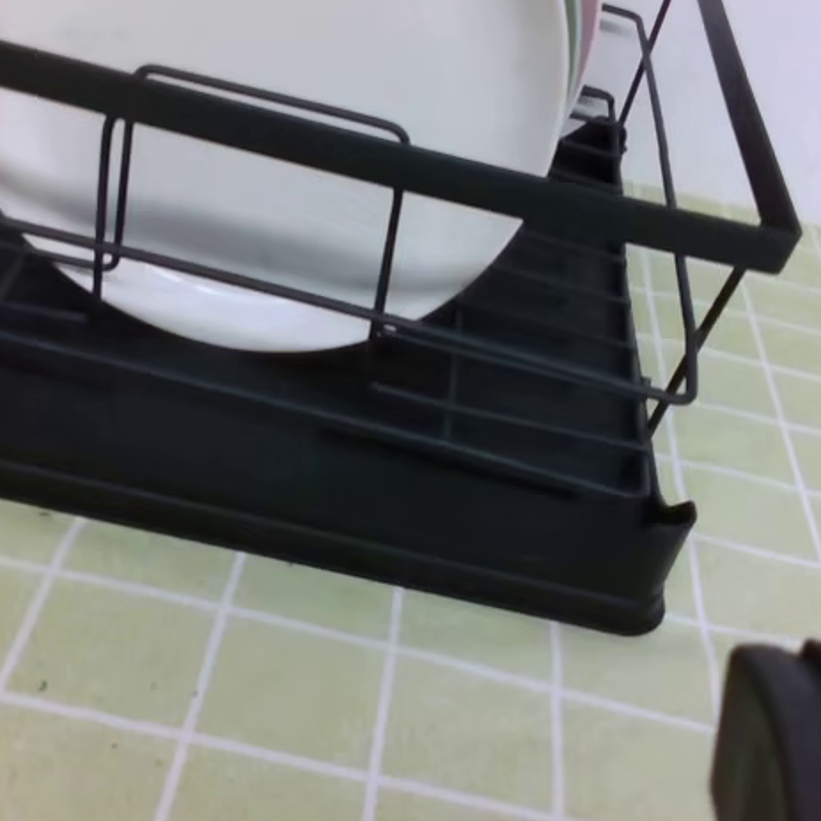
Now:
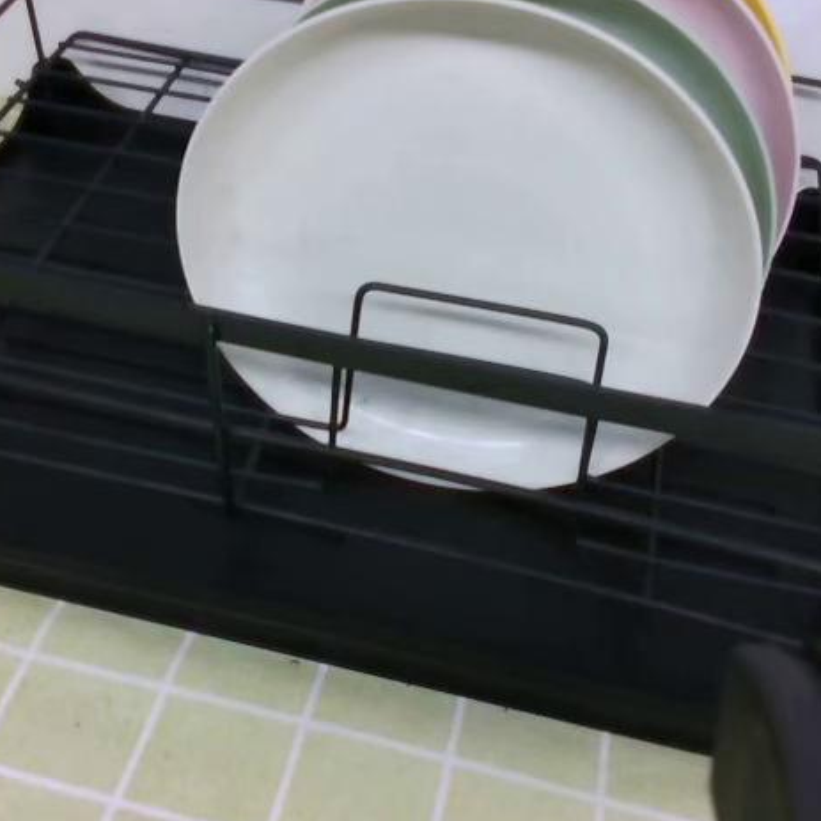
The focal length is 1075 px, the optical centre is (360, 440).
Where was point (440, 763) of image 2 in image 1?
[213, 612]
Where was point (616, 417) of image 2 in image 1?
[422, 188]
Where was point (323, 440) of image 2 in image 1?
[89, 283]
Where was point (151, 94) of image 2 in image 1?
out of view
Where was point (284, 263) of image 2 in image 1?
hidden
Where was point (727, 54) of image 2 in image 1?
out of view
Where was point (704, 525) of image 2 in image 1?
[502, 393]
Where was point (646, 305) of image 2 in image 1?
[449, 124]
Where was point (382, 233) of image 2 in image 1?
[163, 26]
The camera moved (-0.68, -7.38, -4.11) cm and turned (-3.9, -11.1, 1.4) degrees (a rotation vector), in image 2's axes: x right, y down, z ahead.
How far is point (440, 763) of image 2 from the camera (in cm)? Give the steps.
Same point in image 1: (213, 612)
Lens distortion: small
Without the rotation = (213, 612) rotated by (3.9, 11.1, -1.4) degrees = (426, 537)
Shift in y = 537 - 763 = -226 px
Pixels from centre = 537 - 440 = 97 px
Depth = (focal length * move down - pixels from centre * move ahead) / shift = (1075 * (-7.38) - 97 * (-4.11)) / (-226) = (-7933.5 - (-398.67)) / (-226) = -7534.83 / (-226) = 33.3 cm
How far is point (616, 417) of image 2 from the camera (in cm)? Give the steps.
Same point in image 1: (422, 188)
Lens distortion: small
Without the rotation = (422, 188) rotated by (3.9, 11.1, -1.4) degrees = (632, 96)
Shift in y = 96 - 417 = -321 px
Pixels from centre = 96 - 440 = -344 px
Depth = (focal length * move down - pixels from centre * move ahead) / shift = (1075 * (-7.38) - (-344) * (-4.11)) / (-321) = (-7933.5 - 1413.84) / (-321) = -9347.34 / (-321) = 29.1 cm
